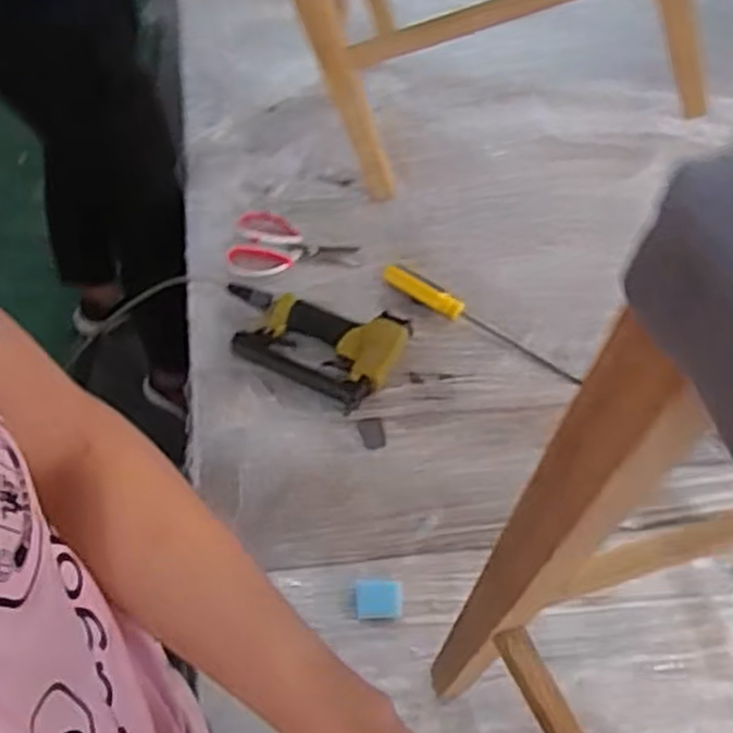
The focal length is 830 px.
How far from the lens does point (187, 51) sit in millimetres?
1461

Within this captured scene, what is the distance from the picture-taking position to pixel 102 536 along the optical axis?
0.425 meters

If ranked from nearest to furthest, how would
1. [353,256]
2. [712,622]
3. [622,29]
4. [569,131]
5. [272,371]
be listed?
[712,622] < [272,371] < [353,256] < [569,131] < [622,29]

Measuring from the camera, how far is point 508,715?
2.671 ft

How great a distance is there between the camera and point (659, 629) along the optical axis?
87.5 cm

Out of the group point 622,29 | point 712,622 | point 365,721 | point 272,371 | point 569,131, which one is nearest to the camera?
point 365,721

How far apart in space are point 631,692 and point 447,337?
44.7 centimetres

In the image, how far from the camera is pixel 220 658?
1.450 feet

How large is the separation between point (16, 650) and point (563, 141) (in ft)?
3.710

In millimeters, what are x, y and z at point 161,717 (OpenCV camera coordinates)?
(-114, 195, 462)

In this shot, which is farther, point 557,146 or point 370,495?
point 557,146

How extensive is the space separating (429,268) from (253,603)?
75.0 centimetres

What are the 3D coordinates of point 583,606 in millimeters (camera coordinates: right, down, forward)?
(222, 246, 882)

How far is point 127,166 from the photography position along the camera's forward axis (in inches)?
51.10

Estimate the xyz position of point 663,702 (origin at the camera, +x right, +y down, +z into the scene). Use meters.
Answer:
(0.287, 0.324, 0.838)

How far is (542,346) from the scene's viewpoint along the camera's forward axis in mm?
1047

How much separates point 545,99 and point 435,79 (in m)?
0.173

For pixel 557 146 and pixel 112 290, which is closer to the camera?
pixel 557 146

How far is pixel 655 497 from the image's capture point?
3.162ft

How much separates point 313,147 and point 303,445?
0.470 m

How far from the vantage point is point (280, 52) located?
1373 mm

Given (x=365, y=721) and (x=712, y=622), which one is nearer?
(x=365, y=721)

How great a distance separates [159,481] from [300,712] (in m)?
0.142
